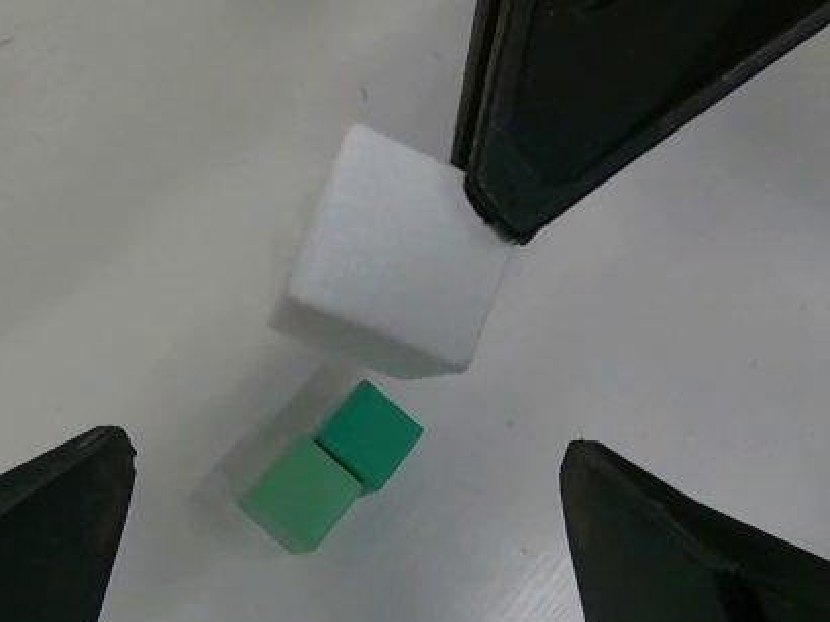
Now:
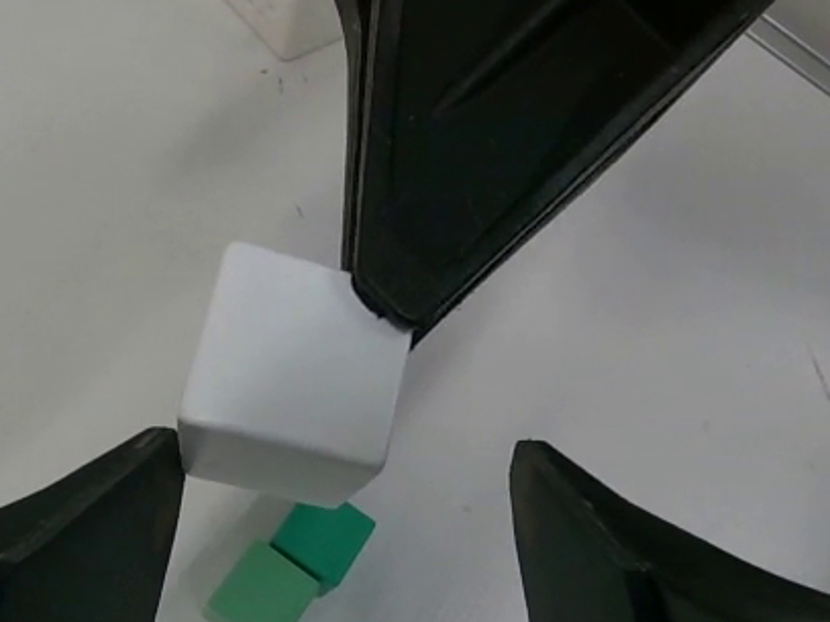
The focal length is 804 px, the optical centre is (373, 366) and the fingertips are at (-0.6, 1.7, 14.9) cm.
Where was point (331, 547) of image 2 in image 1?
[376, 450]
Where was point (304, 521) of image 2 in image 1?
[352, 420]
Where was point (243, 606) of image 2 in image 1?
[281, 502]
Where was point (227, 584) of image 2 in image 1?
[265, 478]
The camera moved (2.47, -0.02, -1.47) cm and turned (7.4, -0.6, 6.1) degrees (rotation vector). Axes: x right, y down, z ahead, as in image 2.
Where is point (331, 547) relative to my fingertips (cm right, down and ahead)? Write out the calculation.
Match in image 1: (376, 450)
Lens distortion: small
Without the rotation = (376, 450) rotated by (-7.4, 0.6, -6.1) degrees = (399, 556)
Disparity in x = 399 - 331 = 68 px
Pixels from centre = 399 - 373 = 26 px
Depth = (focal length * move right - pixels from centre * move ahead) / disparity = (804 * 2.47 - 26 * (-1.47)) / 68 = (1985.88 - (-38.22)) / 68 = 2024.1 / 68 = 29.8 cm
Right of the camera = (x - centre x) * depth / focal length = (331 - 373) * 29.8 / 804 = -1.6 cm
Down from the camera = (y - centre y) * depth / focal length = (547 - 366) * 29.8 / 804 = 6.7 cm
Offset = (right, down, depth) - fingertips = (-1.6, 6.7, 29.8) - (-0.6, 1.7, 14.9) = (-1.0, 5.0, 14.9) cm
Between the fingers? no
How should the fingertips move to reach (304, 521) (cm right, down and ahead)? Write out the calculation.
Match in image 1: (352, 420)
Lens distortion: small
Without the rotation = (352, 420) rotated by (-7.4, 0.6, -6.1) degrees = (372, 527)
Disparity in x = 372 - 304 = 68 px
Pixels from centre = 372 - 373 = -1 px
Depth = (focal length * move right - pixels from centre * move ahead) / disparity = (804 * 2.47 - (-1) * (-1.47)) / 68 = (1985.88 - 1.47) / 68 = 1984.41 / 68 = 29.2 cm
Right of the camera = (x - centre x) * depth / focal length = (304 - 373) * 29.2 / 804 = -2.5 cm
Down from the camera = (y - centre y) * depth / focal length = (521 - 366) * 29.2 / 804 = 5.6 cm
Offset = (right, down, depth) - fingertips = (-2.5, 5.6, 29.2) - (-0.6, 1.7, 14.9) = (-1.9, 3.9, 14.3) cm
Between the fingers? no
